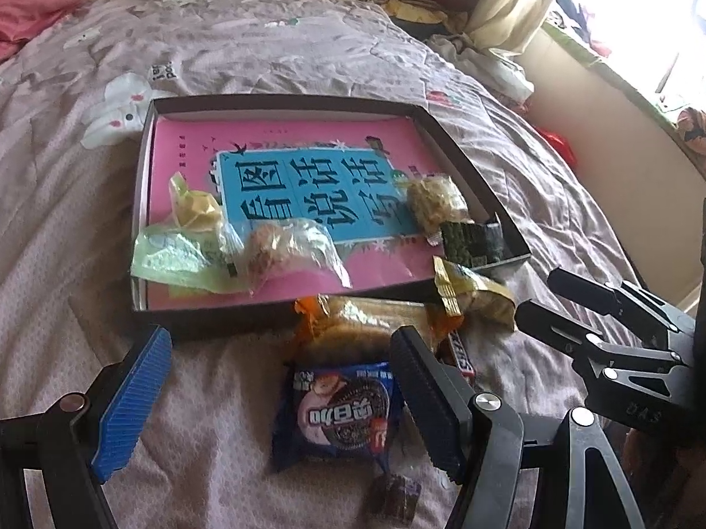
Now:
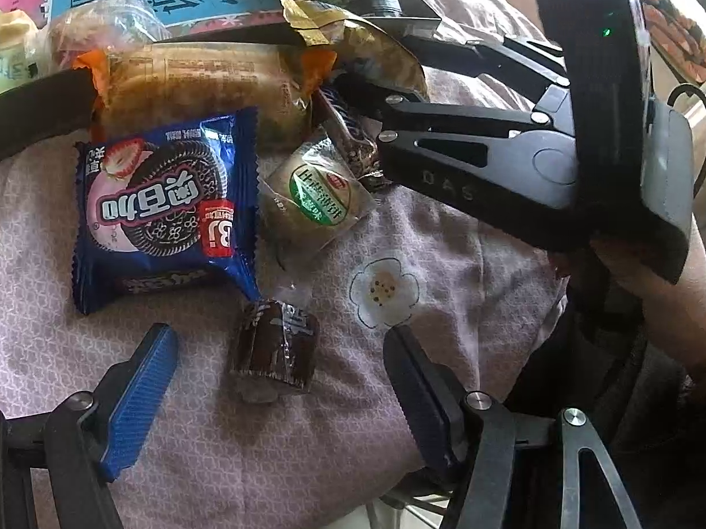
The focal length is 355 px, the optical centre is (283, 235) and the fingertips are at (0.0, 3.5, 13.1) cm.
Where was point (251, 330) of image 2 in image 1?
[385, 492]
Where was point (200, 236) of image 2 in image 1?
[370, 439]
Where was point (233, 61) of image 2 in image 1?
[400, 320]
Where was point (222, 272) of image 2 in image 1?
[376, 459]
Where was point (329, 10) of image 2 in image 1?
[464, 277]
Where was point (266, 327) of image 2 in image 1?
[395, 491]
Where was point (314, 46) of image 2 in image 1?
[451, 317]
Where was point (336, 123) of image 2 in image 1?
[452, 358]
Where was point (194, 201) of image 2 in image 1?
[369, 418]
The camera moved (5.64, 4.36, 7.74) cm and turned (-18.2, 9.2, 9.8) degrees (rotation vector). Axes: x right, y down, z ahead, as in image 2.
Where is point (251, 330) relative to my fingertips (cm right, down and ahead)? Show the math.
In image 1: (385, 492)
Lens distortion: too large to triangulate
Depth ≈ 11.5 cm
Right of the camera = (x − centre x) × depth ÷ focal length = (251 − 283) × 11.5 ÷ 355 = -1.0 cm
Down from the camera = (y − centre y) × depth ÷ focal length = (330 − 235) × 11.5 ÷ 355 = 3.1 cm
From the fingertips = (right, down, depth) − fingertips = (-1.0, 3.1, 11.5) − (0.0, 3.5, 13.1) = (-1.0, -0.4, -1.6) cm
Between the fingers? yes
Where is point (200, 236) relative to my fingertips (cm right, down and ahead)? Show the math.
In image 1: (370, 439)
Lens distortion: too large to triangulate
Depth ≈ 11.2 cm
Right of the camera = (x − centre x) × depth ÷ focal length = (200 − 283) × 11.2 ÷ 355 = -2.6 cm
Down from the camera = (y − centre y) × depth ÷ focal length = (236 − 235) × 11.2 ÷ 355 = 0.0 cm
From the fingertips = (right, down, depth) − fingertips = (-2.6, 0.0, 11.2) − (0.0, 3.5, 13.1) = (-2.6, -3.5, -1.9) cm
Between the fingers? no
